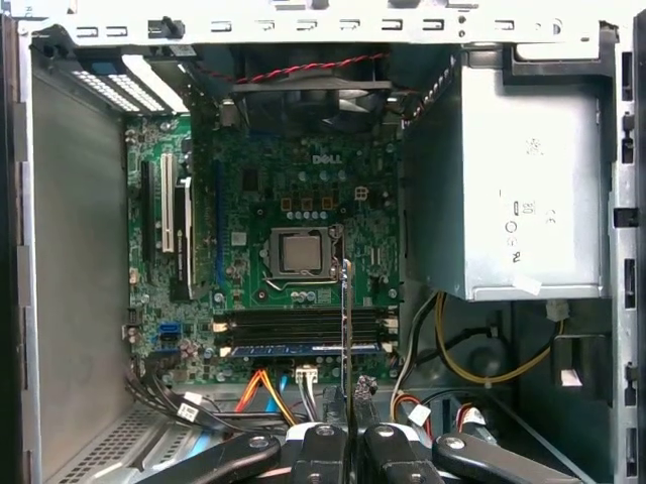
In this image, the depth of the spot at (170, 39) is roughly 8.0 in.
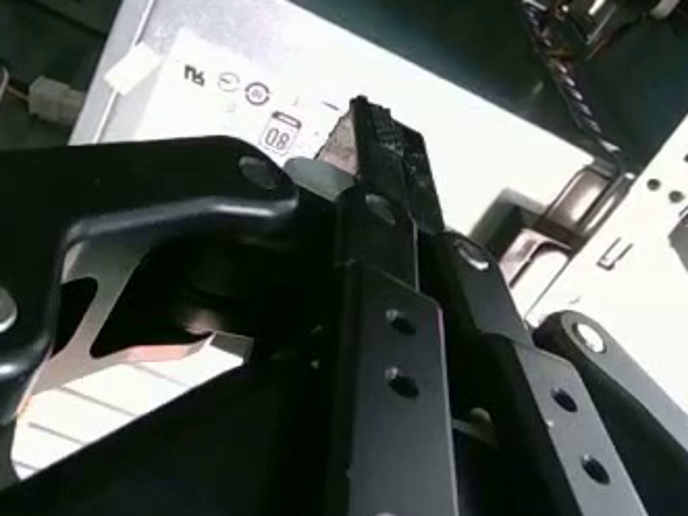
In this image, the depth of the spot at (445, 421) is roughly 3.3 in.
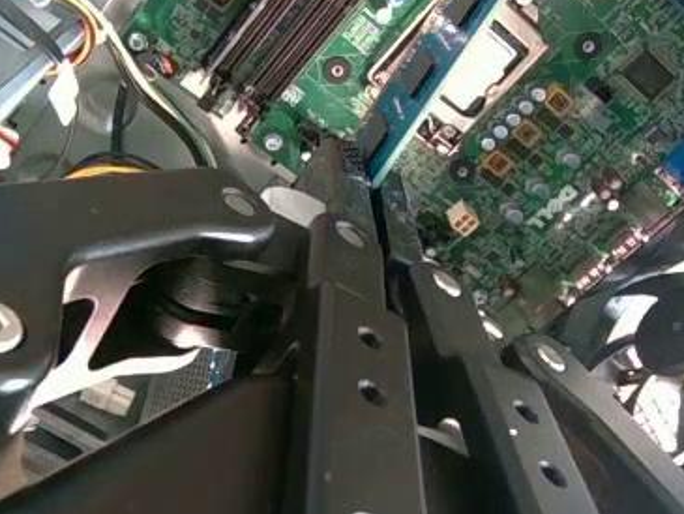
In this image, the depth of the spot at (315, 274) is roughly 4.4 in.
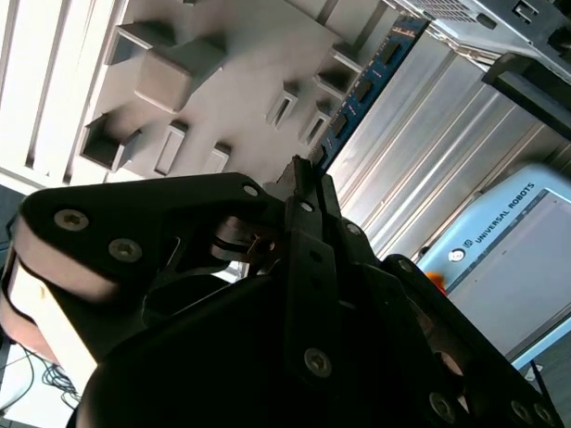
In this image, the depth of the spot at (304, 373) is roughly 2.5 in.
